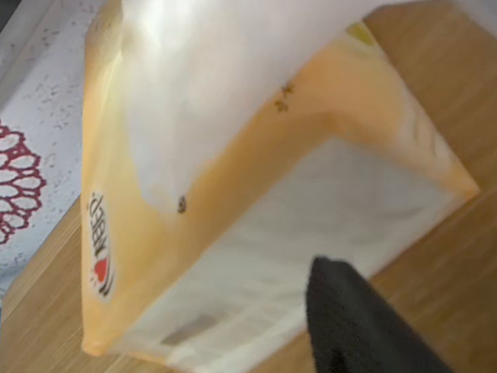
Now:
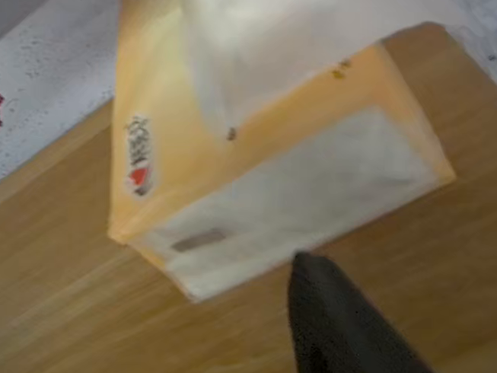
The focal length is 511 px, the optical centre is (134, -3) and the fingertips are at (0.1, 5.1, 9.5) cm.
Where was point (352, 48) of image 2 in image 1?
[293, 66]
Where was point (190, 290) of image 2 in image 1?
out of view
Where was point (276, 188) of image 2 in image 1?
[251, 257]
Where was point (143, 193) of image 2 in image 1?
[106, 293]
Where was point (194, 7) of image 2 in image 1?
[130, 49]
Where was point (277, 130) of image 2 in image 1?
[228, 191]
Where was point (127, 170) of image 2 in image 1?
[91, 263]
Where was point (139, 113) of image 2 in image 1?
[96, 187]
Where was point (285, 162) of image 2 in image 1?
[247, 228]
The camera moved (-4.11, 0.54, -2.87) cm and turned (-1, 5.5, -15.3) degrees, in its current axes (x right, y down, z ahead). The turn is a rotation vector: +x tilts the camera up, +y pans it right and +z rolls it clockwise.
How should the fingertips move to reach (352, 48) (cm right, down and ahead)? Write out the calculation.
Same point in image 1: (293, 66)
Lens distortion: small
Corrected for the turn = (293, 66) rotated by (1, -5.5, 15.3) degrees = (219, 88)
Parallax in x = 219 - 352 = -133 px
Pixels from centre = 219 - 134 = 85 px
Depth = (focal length * move right - pixels from centre * move ahead) / parallax = (511 * (-4.11) - 85 * (-2.87)) / (-133) = (-2100.21 - (-243.95)) / (-133) = -1856.26 / (-133) = 14.0 cm
Right of the camera = (x - centre x) * depth / focal length = (352 - 134) * 14.0 / 511 = 6.0 cm
Down from the camera = (y - centre y) * depth / focal length = (48 - (-3)) * 14.0 / 511 = 1.4 cm
From the fingertips = (right, down, depth) - fingertips = (6.0, 1.4, 14.0) - (0.1, 5.1, 9.5) = (5.9, -3.7, 4.5) cm
Between the fingers? no
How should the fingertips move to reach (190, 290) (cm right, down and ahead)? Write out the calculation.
Same point in image 1: out of view, so can't triangulate
Estimated depth: about 17.8 cm
Right of the camera: about 2.0 cm
Down from the camera: about 9.5 cm
From the fingertips = (right, down, depth) - fingertips = (2.0, 9.5, 17.8) - (0.1, 5.1, 9.5) = (1.9, 4.4, 8.3) cm
Between the fingers? no
